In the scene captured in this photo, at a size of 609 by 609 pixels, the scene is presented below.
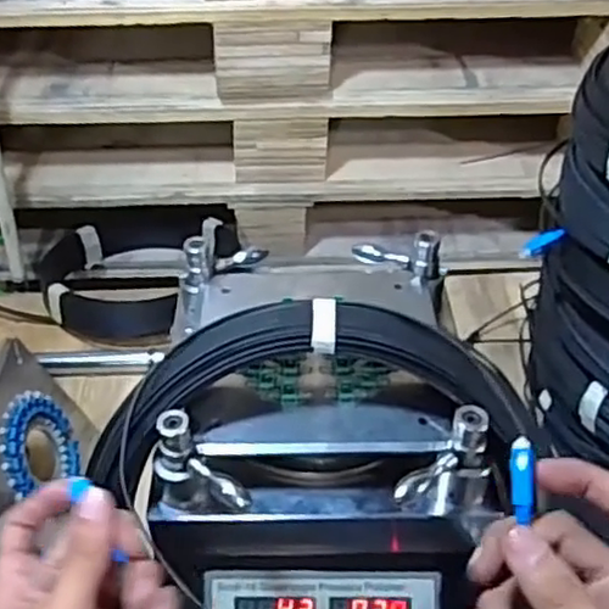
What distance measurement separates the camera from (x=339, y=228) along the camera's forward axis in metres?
1.140

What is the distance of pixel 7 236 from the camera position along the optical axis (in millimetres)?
984

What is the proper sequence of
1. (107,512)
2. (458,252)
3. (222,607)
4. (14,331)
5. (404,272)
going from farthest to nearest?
(458,252) → (14,331) → (404,272) → (222,607) → (107,512)

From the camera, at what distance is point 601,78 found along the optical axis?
544 mm

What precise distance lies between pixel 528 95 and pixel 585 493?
719 millimetres

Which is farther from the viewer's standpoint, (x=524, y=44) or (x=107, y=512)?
(x=524, y=44)

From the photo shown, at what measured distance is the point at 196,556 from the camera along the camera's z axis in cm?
55.8

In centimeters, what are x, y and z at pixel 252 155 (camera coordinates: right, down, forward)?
(-7.0, -19.7, 102.4)

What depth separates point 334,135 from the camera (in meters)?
1.185

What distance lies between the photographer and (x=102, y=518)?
1.295 feet

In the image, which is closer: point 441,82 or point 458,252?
point 441,82

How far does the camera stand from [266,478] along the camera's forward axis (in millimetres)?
506

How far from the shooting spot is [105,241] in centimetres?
110.6

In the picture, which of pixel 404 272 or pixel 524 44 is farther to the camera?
pixel 524 44

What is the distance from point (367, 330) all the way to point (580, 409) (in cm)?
19.6

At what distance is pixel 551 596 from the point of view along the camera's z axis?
339mm

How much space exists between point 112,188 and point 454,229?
0.505 meters

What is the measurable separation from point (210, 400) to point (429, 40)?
81.1 cm

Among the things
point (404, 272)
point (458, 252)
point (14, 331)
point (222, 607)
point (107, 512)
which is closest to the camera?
point (107, 512)

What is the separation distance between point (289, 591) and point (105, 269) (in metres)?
0.694

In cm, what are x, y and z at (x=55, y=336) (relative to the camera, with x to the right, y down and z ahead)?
(-32.5, 4.1, 100.0)

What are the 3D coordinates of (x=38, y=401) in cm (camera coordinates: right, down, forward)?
(-25.2, 9.1, 72.7)

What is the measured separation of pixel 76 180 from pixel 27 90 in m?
0.140
